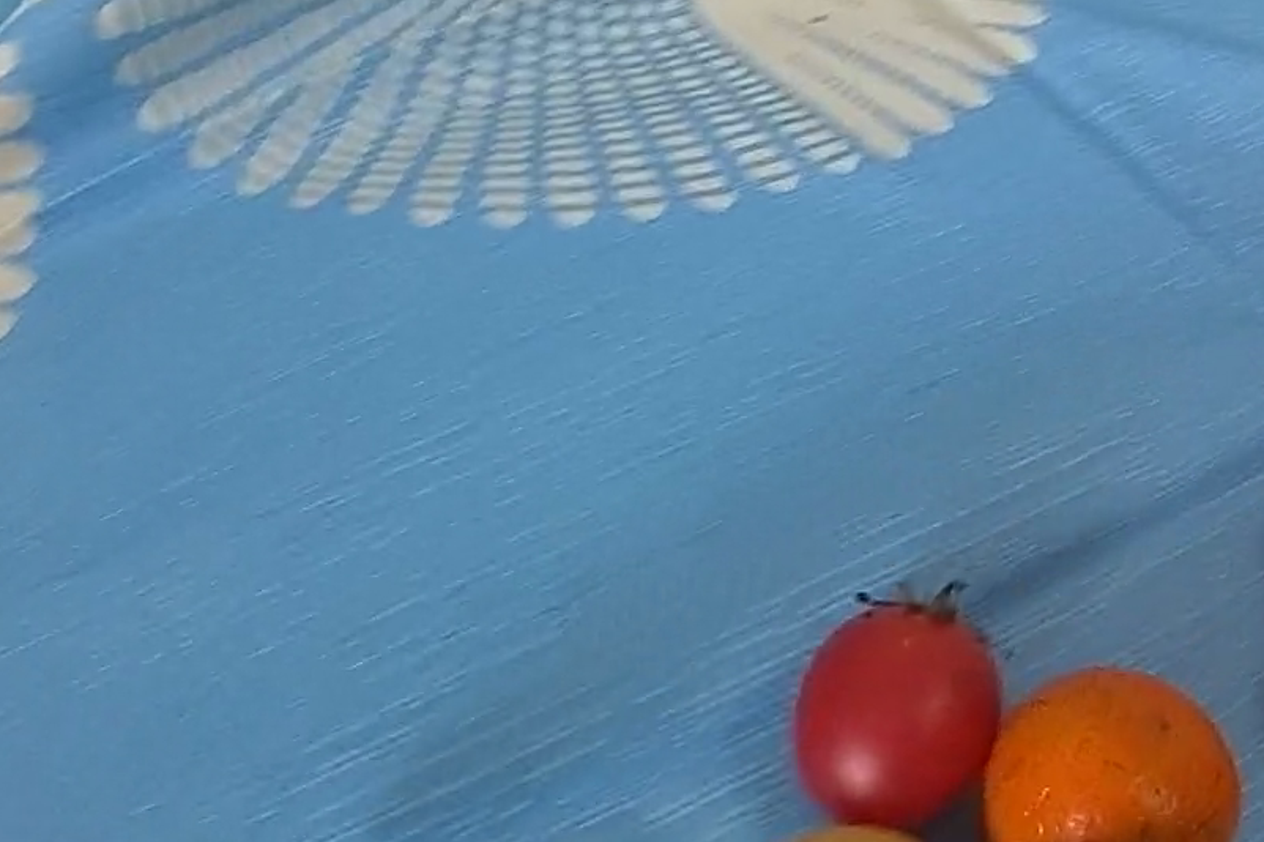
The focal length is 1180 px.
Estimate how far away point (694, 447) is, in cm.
20.9
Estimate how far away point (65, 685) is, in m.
0.196
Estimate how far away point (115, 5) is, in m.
0.255
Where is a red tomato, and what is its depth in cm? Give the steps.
Pixel: (903, 700)
Endpoints: (881, 602), (912, 826)
Size in pixels = √((912 - 881)² + (826 - 602)²) = 226 px
Actual size ≈ 3.3 cm
Depth = focal length · actual size / size in pixels = 1180 · 3.3 / 226 = 17.2 cm
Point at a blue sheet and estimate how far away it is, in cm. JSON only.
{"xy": [317, 387], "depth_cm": 22.6}
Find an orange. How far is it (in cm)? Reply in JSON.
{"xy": [1115, 786], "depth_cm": 14.4}
